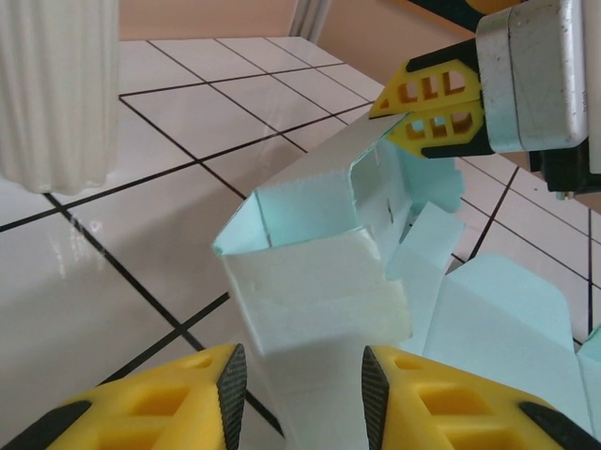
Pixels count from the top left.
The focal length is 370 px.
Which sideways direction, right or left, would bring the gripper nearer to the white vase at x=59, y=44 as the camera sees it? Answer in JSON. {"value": "left"}
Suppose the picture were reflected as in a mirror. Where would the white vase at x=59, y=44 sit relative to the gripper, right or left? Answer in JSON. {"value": "right"}
